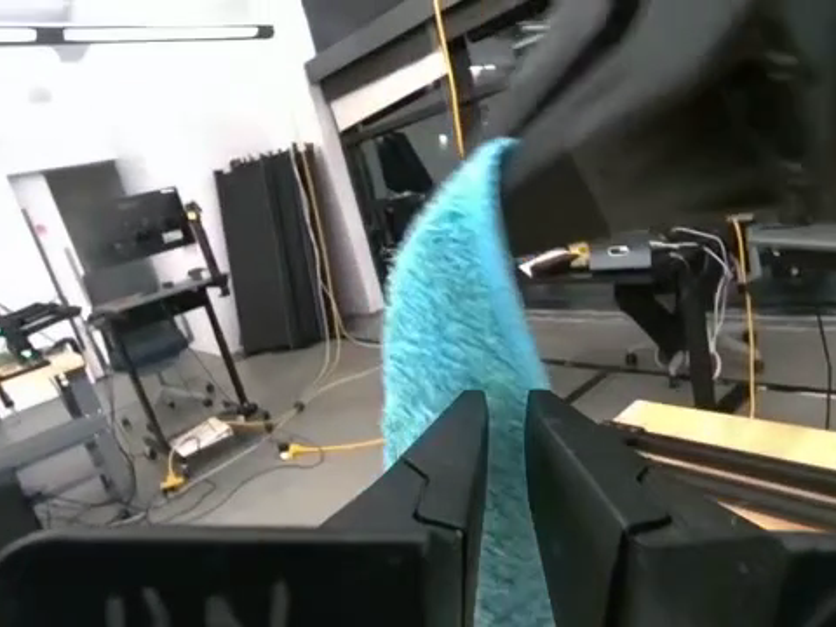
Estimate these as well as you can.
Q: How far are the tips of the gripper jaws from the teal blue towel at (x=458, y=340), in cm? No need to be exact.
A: roughly 2 centimetres
